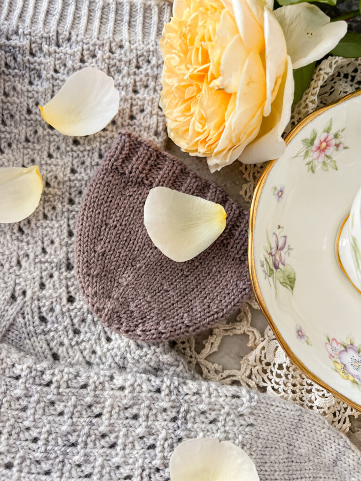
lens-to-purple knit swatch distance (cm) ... 28
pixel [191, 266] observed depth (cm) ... 28
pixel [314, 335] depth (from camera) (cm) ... 26
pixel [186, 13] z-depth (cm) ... 25
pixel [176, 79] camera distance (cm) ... 26
